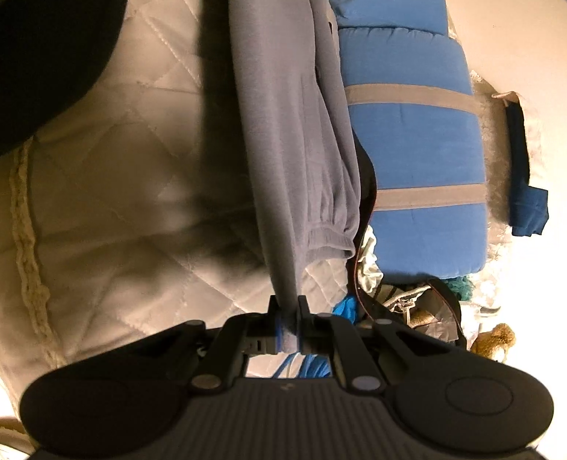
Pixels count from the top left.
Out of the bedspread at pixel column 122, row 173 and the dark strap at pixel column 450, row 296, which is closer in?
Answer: the bedspread
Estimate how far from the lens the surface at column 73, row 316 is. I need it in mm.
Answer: The camera is 91 mm from the surface at column 73, row 316.
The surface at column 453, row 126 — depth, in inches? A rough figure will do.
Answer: Roughly 18 in from the viewpoint.
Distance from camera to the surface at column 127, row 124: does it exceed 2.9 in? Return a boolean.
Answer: True
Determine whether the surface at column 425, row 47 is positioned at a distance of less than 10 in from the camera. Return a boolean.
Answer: False
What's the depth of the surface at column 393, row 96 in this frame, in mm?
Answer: Approximately 476 mm.
